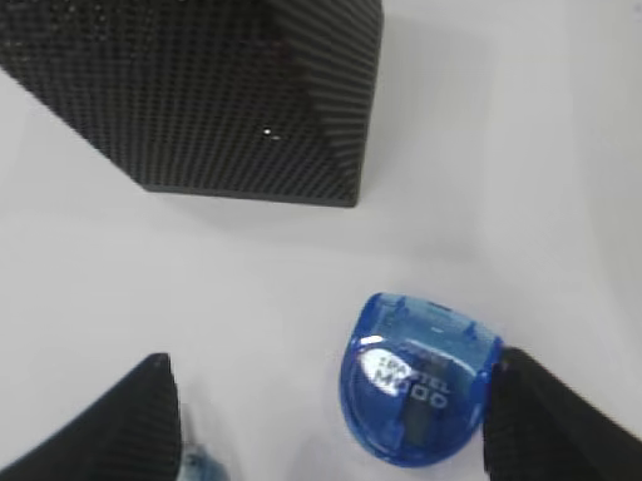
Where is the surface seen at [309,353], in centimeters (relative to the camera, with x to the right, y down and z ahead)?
(-0.3, 3.2, 17.3)

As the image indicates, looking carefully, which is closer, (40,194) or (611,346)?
(611,346)

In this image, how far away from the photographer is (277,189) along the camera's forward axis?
7.11 inches

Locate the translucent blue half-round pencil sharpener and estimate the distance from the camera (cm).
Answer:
(416,380), 14.9 cm

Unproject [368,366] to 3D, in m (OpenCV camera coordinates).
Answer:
(0.012, 0.031, 0.153)

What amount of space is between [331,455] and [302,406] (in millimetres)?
15

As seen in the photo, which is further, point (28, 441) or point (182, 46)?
point (28, 441)

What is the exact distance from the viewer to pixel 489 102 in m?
0.187

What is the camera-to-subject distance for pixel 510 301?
0.545ft

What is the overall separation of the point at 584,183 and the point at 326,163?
74mm

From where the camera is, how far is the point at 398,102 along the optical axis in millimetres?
194

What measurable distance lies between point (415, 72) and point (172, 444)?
13.5 cm

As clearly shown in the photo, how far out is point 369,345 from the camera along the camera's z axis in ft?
0.509

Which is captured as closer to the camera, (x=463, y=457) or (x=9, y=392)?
(x=463, y=457)

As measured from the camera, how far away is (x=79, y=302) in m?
0.194

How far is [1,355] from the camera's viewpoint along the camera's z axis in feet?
0.636

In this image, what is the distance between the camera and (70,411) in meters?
0.183

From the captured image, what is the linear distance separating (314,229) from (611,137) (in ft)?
0.294
